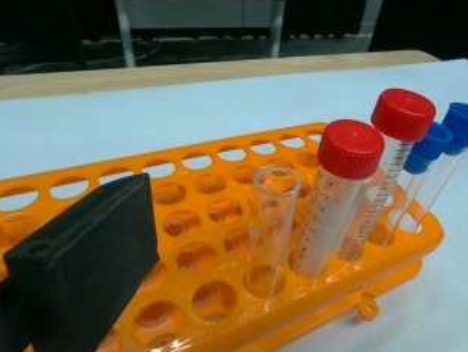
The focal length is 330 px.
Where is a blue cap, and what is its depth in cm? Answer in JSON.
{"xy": [427, 149], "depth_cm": 13.2}
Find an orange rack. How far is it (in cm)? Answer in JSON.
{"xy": [193, 316], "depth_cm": 12.9}
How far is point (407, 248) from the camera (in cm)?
17.3
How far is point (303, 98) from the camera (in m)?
0.386
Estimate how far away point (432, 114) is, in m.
0.116
